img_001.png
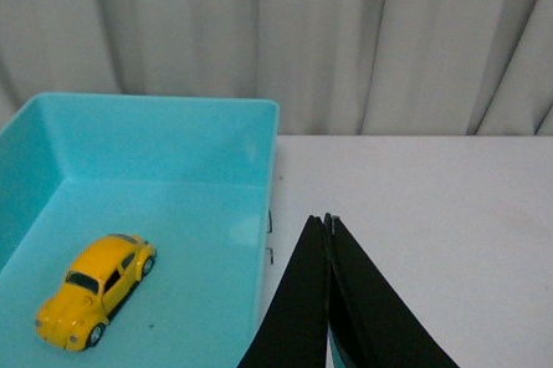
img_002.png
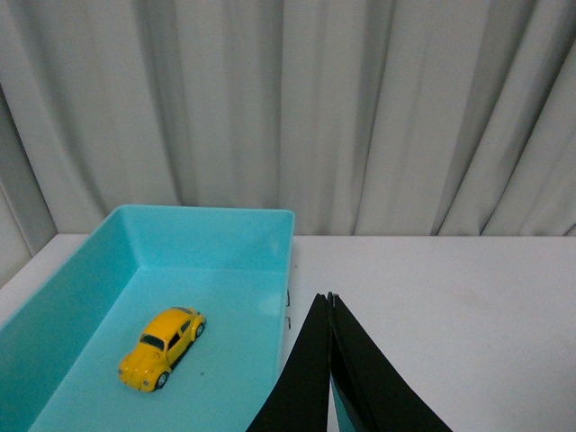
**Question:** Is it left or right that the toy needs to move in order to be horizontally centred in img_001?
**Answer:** right

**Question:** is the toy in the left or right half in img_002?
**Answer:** left

